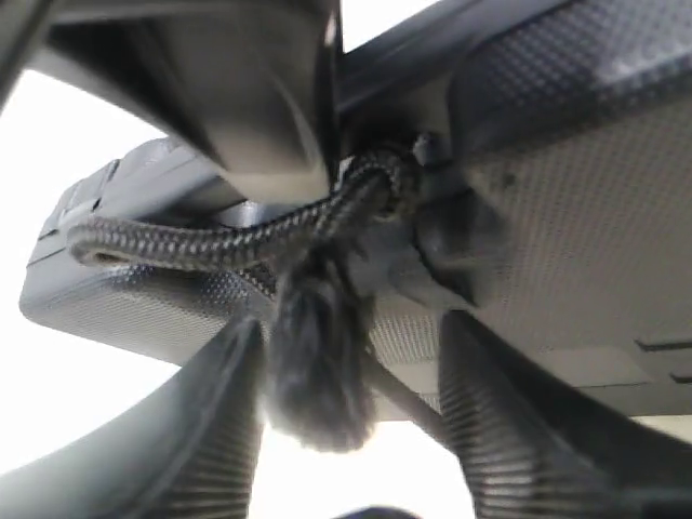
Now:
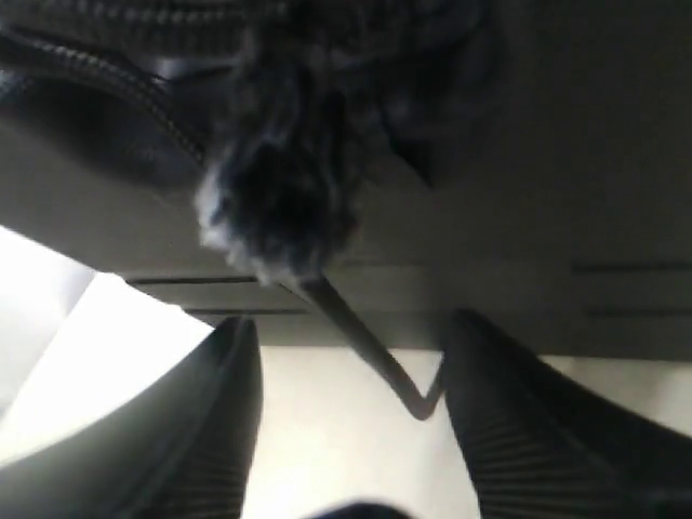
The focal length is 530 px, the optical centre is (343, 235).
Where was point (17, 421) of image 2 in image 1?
hidden
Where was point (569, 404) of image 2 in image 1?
on the gripper
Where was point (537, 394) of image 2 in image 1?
on the gripper
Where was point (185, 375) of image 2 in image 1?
on the gripper
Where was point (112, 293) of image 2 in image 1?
hidden
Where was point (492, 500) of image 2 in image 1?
on the gripper
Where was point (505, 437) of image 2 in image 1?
on the gripper
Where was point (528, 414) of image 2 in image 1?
on the gripper
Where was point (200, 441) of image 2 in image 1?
on the gripper
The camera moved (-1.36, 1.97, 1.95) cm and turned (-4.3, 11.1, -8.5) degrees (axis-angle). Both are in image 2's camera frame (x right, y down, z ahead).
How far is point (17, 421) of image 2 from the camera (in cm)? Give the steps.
Same point in image 1: hidden, so can't triangulate
Depth ≈ 38.3 cm
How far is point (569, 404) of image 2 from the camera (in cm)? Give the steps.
Same point in image 1: it moves with the camera, so can't triangulate
Depth ≈ 7.6 cm
